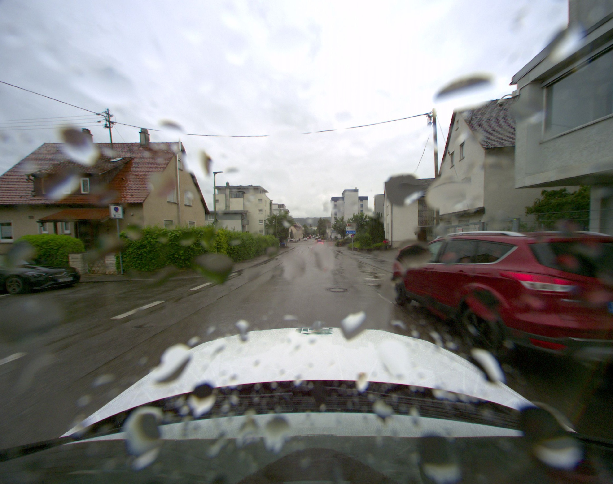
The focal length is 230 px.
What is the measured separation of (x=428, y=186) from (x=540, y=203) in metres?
21.8

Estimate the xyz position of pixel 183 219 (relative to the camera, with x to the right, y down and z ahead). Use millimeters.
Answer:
(-10469, -1735, 18804)

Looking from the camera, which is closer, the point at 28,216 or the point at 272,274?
the point at 272,274

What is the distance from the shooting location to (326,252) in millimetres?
34509

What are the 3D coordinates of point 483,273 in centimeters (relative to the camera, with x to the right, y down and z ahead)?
(224, 42, 298)

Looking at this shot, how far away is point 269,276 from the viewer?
10616 mm

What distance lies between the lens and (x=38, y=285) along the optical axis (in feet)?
27.2

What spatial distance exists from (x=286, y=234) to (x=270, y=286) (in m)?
52.4

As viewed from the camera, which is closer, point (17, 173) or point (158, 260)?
point (158, 260)

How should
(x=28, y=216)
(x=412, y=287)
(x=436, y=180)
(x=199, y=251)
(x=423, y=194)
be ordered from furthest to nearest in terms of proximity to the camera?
1. (x=423, y=194)
2. (x=28, y=216)
3. (x=199, y=251)
4. (x=436, y=180)
5. (x=412, y=287)

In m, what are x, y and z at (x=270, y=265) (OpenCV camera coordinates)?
(-2.93, 1.75, 16.54)

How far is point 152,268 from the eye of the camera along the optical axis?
38.0ft

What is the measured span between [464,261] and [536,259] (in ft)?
3.07

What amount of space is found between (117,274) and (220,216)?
43.3m

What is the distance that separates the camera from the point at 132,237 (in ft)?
37.5

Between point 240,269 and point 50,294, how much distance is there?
7439 mm

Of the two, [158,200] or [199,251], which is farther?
[158,200]

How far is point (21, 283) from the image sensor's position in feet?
26.5

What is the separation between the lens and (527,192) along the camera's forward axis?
13.3 metres

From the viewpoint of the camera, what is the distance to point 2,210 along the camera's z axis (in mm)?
14137

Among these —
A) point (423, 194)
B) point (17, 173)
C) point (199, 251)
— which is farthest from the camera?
point (423, 194)

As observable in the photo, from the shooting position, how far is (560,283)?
7.88ft

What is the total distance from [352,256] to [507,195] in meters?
14.0
